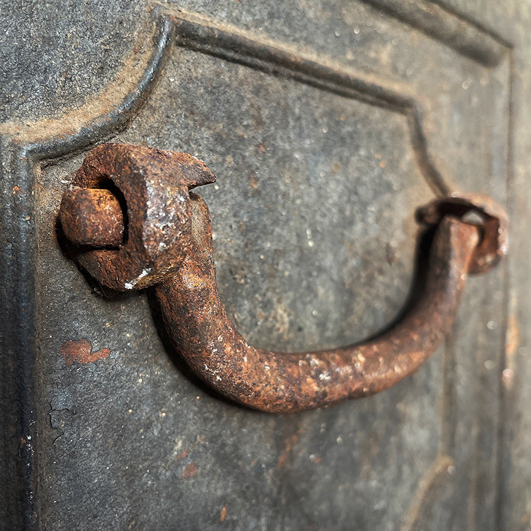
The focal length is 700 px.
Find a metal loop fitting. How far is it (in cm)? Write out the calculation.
Pixel: (196, 303)
Edges: (62, 223), (445, 332)
Size in the image = √((445 - 62)² + (332 - 223)²) = 398 px
Real size ≈ 8.5 cm
Depth = focal length × real size / size in the image = 700 × 8.5 / 398 = 14.9 cm
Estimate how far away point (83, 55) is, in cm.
14.8
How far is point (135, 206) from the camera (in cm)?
13.3
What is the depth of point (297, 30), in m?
0.180
